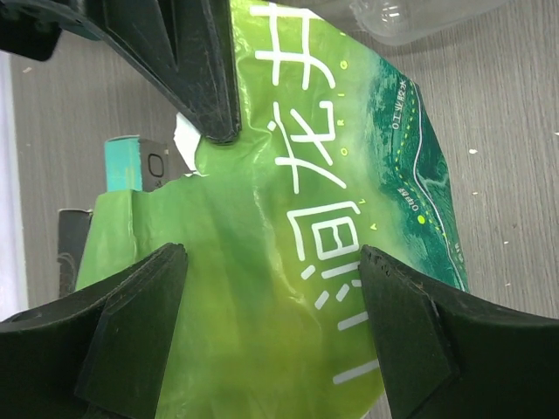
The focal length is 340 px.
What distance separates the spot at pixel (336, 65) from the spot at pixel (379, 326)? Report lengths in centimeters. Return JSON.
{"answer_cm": 11.4}
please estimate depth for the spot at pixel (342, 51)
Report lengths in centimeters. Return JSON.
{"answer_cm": 15.8}
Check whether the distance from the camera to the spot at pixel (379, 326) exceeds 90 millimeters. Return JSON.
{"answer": true}
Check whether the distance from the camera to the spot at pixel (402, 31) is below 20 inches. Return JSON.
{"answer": true}
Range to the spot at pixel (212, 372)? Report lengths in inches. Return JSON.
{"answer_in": 5.3}
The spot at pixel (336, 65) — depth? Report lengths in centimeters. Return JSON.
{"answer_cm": 15.7}
